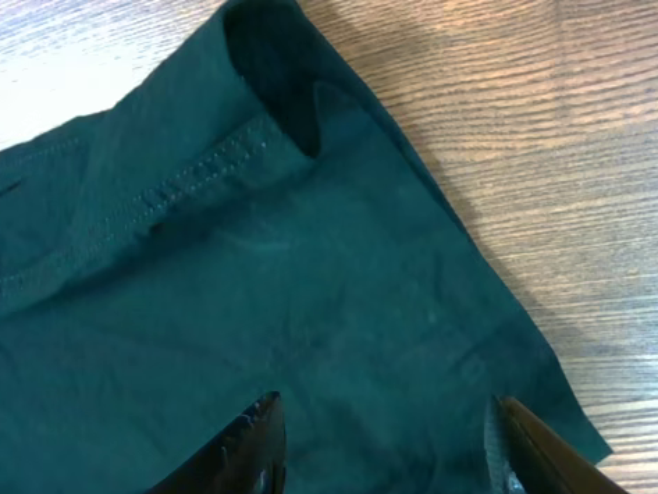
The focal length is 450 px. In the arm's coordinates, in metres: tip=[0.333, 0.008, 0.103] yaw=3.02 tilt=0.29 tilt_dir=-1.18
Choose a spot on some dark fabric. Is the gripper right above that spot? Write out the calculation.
Dark fabric: at (214, 251)
Going straight down, the gripper lands at: (432, 284)
Error right in the image ≈ -0.107 m
Error up in the image ≈ 0.011 m
Image right, in the arm's axes = (cos(yaw), sin(yaw)) = (cos(3.02), sin(3.02)) = (-0.993, 0.121)
Image up, in the arm's axes = (-sin(yaw), cos(yaw)) = (-0.121, -0.993)
Move = error right × image right + error up × image up = -0.107 × (-0.993, 0.121) + 0.011 × (-0.121, -0.993) = (0.105, -0.024) m
New position = tip + move = (0.333, 0.008) + (0.105, -0.024) = (0.438, -0.016) m
Distance to move = √(0.105² + (-0.024)²) = 0.108 m
Lined up (within 0.02 m)? 0.108 ≥ 0.02, so no
